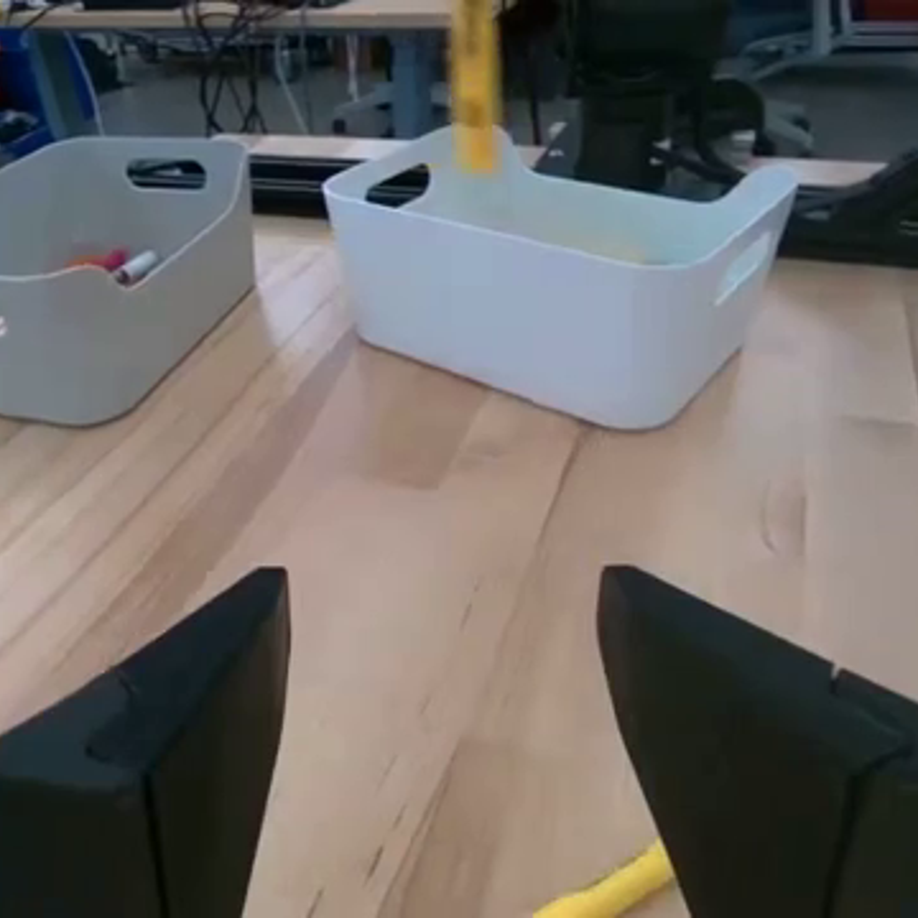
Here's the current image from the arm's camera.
- In which direction and by how much should the end effector translate sideways to align with the yellow marker seen at [643, 875]?
- Right 6 cm.
- up or down in the cam view to aim at the yellow marker seen at [643, 875]
- Down.
- How far forward until the jaws are level with the yellow marker seen at [643, 875]?
- 6 cm.
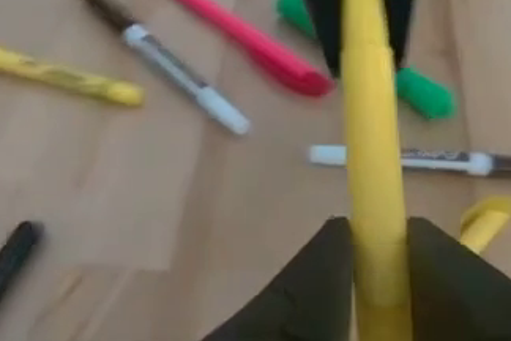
- In which direction and by how much should the end effector translate sideways to align with the pink marker seen at [290, 70]?
- Left 3 cm.
- How far forward until the jaws are level with the pink marker seen at [290, 70]?
- 17 cm.
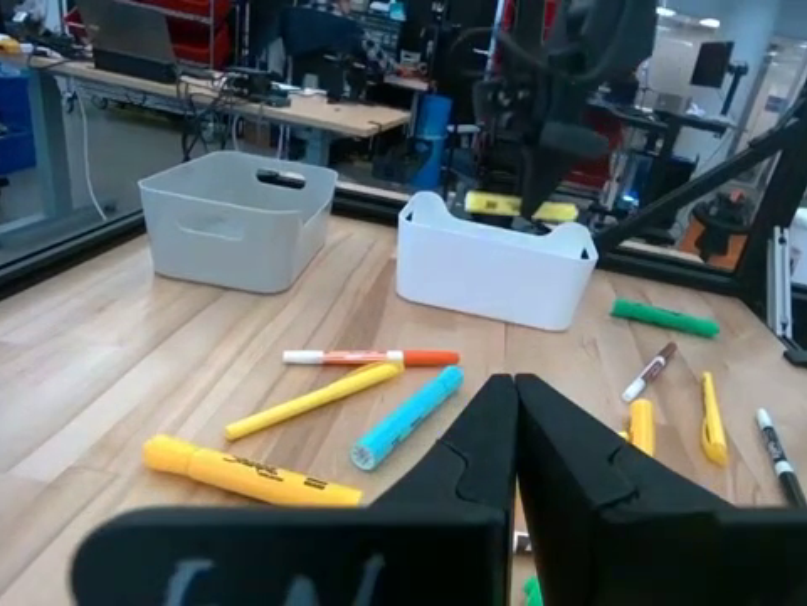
- In which direction and by how much should the end effector translate sideways to align with the thick yellow highlighter seen at [712, 435]?
- Right 17 cm.
- How far forward until the jaws are level with the thick yellow highlighter seen at [712, 435]?
- 26 cm.
